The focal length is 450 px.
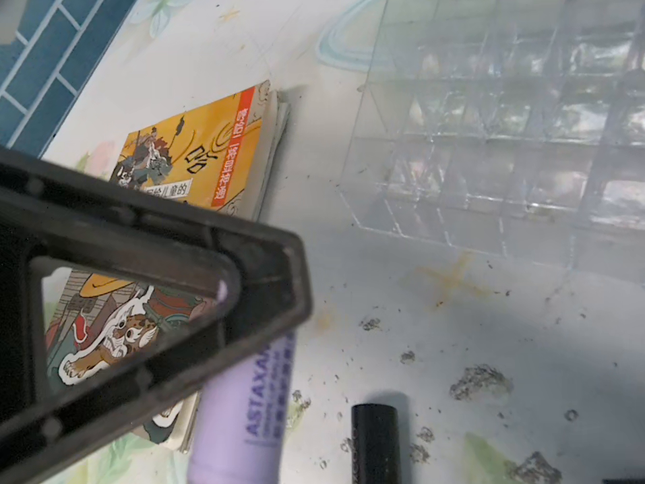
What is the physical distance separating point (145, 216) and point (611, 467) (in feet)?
0.651

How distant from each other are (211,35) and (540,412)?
38.3 centimetres

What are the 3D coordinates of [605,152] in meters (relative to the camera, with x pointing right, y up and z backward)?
(0.115, 0.034, -0.240)

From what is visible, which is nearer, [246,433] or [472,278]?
[246,433]

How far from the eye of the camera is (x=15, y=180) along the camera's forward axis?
56mm

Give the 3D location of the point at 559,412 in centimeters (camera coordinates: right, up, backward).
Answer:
(8.8, -6.4, -20.6)

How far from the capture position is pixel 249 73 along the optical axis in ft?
1.252

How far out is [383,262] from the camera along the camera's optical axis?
10.27 inches

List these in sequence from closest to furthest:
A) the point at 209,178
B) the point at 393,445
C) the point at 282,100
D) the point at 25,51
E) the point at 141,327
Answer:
the point at 393,445 → the point at 141,327 → the point at 209,178 → the point at 282,100 → the point at 25,51

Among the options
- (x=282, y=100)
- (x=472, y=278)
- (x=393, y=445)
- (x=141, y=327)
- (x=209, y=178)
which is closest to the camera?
(x=393, y=445)

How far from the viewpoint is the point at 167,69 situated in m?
0.438

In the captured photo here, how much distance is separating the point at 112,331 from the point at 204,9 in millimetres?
324

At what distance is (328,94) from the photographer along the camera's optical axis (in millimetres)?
334

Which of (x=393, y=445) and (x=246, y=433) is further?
(x=393, y=445)

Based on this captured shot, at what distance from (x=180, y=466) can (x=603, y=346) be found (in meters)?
0.204

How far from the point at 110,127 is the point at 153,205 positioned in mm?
435

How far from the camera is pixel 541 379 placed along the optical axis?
0.701 ft

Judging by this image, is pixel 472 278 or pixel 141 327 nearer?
pixel 472 278

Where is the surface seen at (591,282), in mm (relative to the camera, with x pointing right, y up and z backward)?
(106, -17, -226)

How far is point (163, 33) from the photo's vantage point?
18.56 inches

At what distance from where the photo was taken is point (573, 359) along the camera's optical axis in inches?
8.42

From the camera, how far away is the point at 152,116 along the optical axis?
412mm

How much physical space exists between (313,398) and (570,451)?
10.4cm
